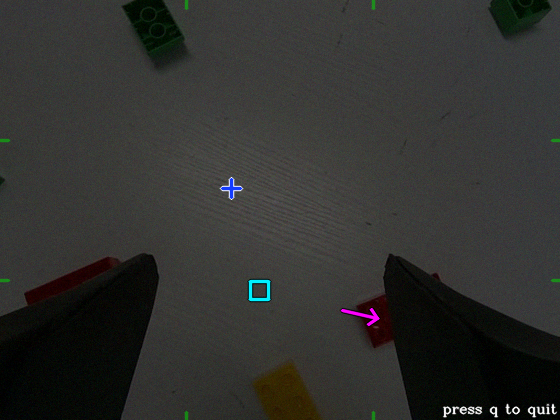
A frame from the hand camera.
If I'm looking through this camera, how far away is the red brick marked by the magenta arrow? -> 307 millimeters
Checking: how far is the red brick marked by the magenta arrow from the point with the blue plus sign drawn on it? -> 147 millimeters
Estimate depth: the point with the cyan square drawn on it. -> 322 millimeters
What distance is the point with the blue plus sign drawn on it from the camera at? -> 336 millimeters
